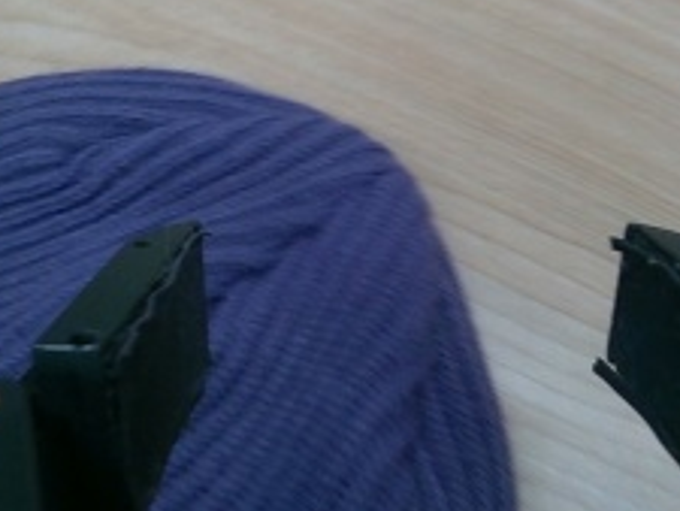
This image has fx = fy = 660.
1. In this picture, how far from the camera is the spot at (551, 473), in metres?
Its depth is about 0.148 m.
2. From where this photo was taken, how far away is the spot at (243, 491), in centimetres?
Looks like 13.9 cm.
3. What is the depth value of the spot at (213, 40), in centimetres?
Around 19.8 cm.
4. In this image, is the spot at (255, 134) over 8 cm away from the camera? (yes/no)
Yes
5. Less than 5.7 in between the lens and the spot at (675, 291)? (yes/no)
Yes
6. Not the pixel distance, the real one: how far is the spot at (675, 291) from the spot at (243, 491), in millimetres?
Roughly 95 mm.
